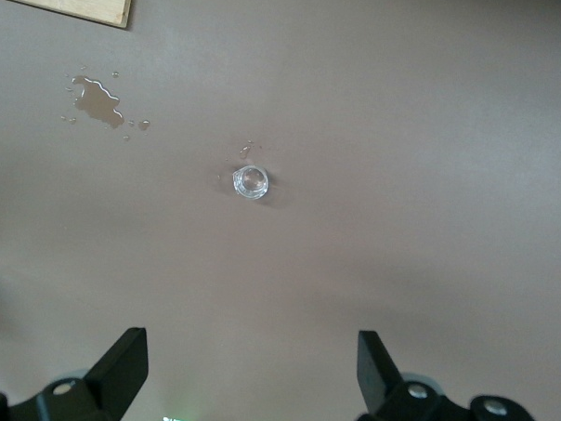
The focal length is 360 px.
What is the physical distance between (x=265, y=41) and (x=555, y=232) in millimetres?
541

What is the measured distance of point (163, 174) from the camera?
1.886 feet

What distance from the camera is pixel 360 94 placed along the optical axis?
1.765ft

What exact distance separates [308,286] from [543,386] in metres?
0.438

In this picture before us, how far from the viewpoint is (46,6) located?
516 millimetres

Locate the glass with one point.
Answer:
(250, 181)

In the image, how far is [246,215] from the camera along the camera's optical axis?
0.582 metres

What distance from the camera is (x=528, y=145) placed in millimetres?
541

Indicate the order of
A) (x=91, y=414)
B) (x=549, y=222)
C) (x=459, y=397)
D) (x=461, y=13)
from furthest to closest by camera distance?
(x=459, y=397) → (x=549, y=222) → (x=461, y=13) → (x=91, y=414)

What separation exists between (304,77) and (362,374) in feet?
1.565

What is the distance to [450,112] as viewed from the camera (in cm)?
53.7

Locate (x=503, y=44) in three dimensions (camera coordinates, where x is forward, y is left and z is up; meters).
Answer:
(0.516, -0.325, 0.242)

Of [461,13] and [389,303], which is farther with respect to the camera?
[389,303]

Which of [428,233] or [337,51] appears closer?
[337,51]

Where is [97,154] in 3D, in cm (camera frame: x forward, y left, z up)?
(57.3, 29.4, 9.0)

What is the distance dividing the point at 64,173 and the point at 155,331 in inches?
12.10

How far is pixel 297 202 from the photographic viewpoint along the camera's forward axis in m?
0.574

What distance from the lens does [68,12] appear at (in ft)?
1.694
